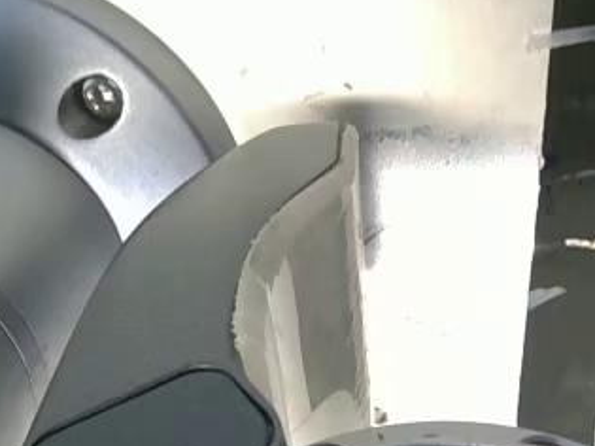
Relative to the surface at <84, 429>, how far back does the surface at <65, 220> sit (centimeters)? Format: JSON
=> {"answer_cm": 8.4}
Is the separation between the surface at <439, 399> and the camera under 28 cm? Format: JSON
=> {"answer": true}
Estimate depth: the surface at <6, 246>. (in centimeters) Format: JSON
=> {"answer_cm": 14.2}
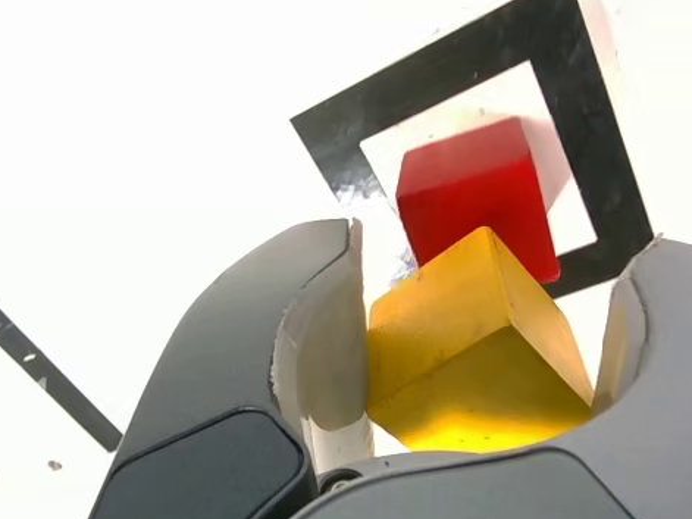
Is the separation between the surface at <470, 152> and the camera under 32 cm? Format: JSON
=> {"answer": true}
Estimate depth: the surface at <660, 18>. (in centimeters) Format: JSON
=> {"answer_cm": 16.8}
